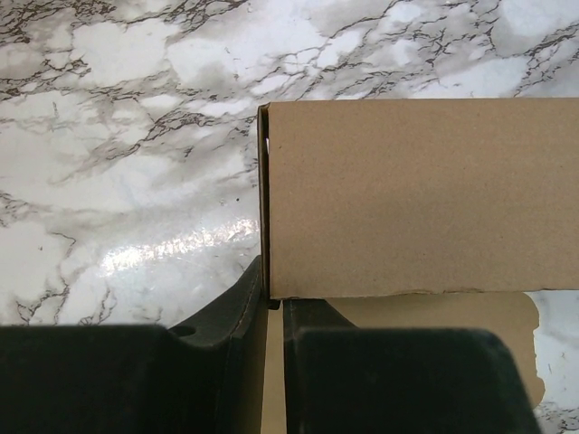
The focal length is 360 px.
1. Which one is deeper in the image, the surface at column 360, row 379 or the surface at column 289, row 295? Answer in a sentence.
When the surface at column 289, row 295 and the surface at column 360, row 379 are compared by camera distance, the farther is the surface at column 289, row 295.
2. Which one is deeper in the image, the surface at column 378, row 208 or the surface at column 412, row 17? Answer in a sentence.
When the surface at column 412, row 17 and the surface at column 378, row 208 are compared by camera distance, the farther is the surface at column 412, row 17.
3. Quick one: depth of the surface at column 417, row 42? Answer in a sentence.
The distance from the camera to the surface at column 417, row 42 is 21.7 centimeters.
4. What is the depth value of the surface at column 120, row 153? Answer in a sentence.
From the lens, the surface at column 120, row 153 is about 20.9 centimeters away.
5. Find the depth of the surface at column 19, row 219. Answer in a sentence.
Looking through the camera, the surface at column 19, row 219 is about 20.5 centimeters away.
